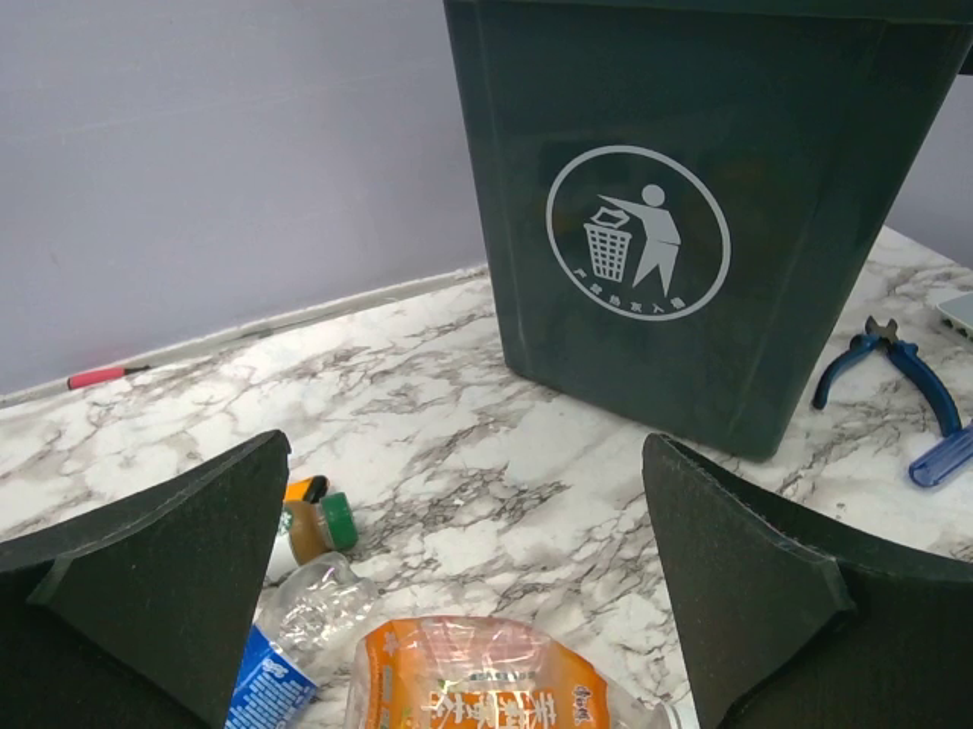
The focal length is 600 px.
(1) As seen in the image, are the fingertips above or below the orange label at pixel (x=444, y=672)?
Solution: Above
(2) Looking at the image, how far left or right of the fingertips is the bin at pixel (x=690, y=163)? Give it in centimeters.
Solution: Right by 12.3 centimeters
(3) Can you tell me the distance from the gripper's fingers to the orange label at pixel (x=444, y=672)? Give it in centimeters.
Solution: Roughly 24.5 centimeters
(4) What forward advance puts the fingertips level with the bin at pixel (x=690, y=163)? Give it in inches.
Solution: Roughly 9.2 inches
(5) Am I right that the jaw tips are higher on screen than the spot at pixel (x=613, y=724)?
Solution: Yes
